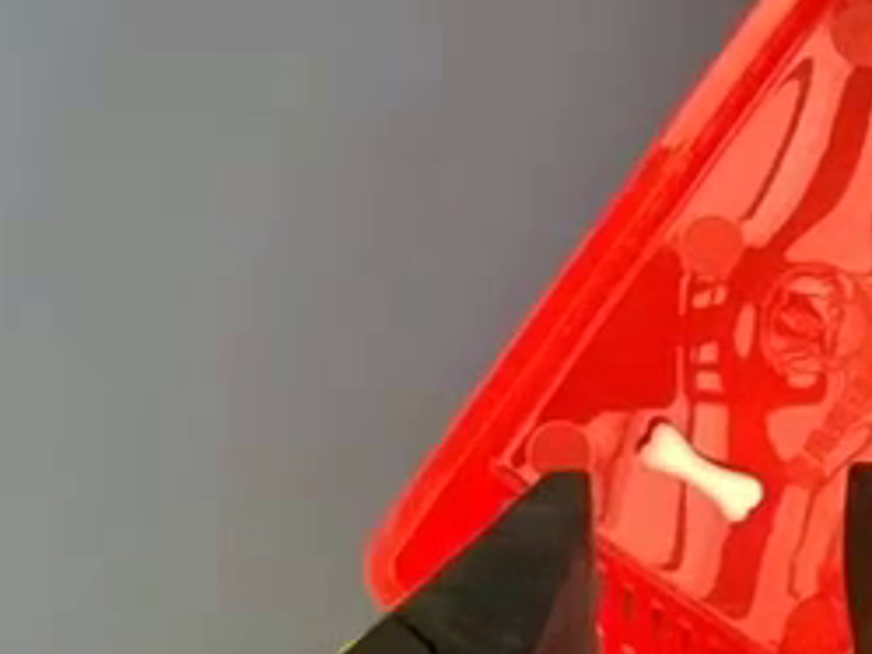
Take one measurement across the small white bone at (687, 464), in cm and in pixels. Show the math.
True size ~ 2.5 cm
Edges: (650, 439), (755, 509)
Apparent size = sqrt((755 - 650)**2 + (509 - 439)**2) = 126 px
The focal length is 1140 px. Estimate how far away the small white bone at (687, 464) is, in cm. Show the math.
Depth = focal length * true size / apparent size = 1140 * 2.5 / 126 = 22.6 cm
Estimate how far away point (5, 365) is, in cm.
21.5
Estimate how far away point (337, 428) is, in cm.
22.2
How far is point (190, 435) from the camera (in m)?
0.220
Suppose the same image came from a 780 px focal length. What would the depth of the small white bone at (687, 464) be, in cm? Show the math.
Depth = focal length * true size / apparent size = 780 * 2.5 / 126 = 15.5 cm
